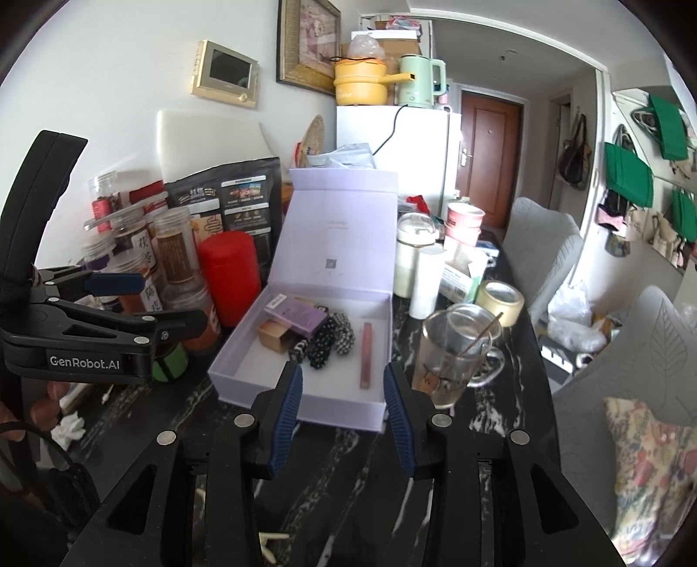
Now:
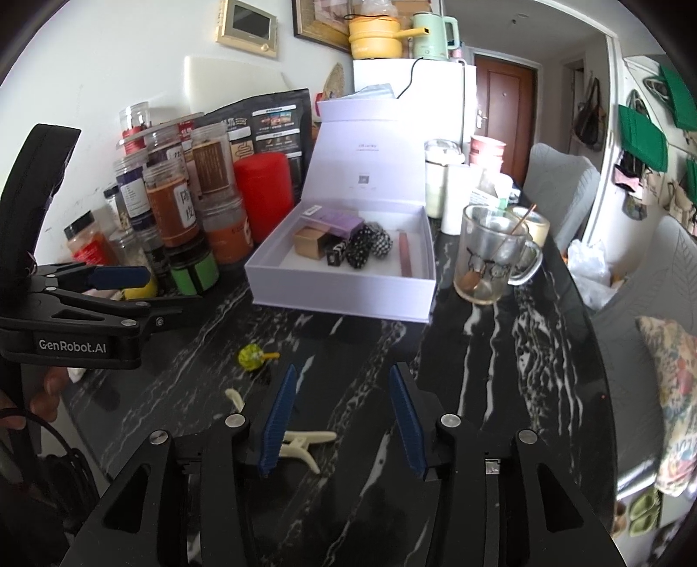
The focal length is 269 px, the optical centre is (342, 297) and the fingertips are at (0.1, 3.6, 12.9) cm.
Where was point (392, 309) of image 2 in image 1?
[346, 418]
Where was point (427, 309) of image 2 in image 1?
[380, 419]
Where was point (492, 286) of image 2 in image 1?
[451, 387]
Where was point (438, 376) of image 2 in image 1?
[383, 486]
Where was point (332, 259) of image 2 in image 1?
[293, 358]
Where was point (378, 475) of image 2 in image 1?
[324, 566]
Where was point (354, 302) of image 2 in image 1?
[310, 412]
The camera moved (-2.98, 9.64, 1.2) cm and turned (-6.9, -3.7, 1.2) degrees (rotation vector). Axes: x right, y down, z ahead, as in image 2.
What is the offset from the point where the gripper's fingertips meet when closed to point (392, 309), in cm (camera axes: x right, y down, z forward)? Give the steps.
In image 1: (346, 418)
Lens distortion: too large to triangulate
Estimated depth ≈ 30.1 cm
Right of the camera = (x - centre x) × depth / focal length = (392 - 342) × 30.1 / 269 = 5.6 cm
Down from the camera = (y - centre y) × depth / focal length = (309 - 297) × 30.1 / 269 = 1.3 cm
From the fingertips = (right, down, depth) - fingertips = (5.6, 1.3, 30.1) - (0.1, 3.6, 12.9) = (5.5, -2.3, 17.2) cm
Between the fingers? no
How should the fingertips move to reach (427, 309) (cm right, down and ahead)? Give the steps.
In image 1: (380, 419)
Lens distortion: too large to triangulate
Estimated depth ≈ 29.1 cm
Right of the camera ≈ 9.5 cm
Down from the camera ≈ 1.3 cm
From the fingertips = (right, down, depth) - fingertips = (9.5, 1.3, 29.1) - (0.1, 3.6, 12.9) = (9.4, -2.3, 16.2) cm
Between the fingers? no
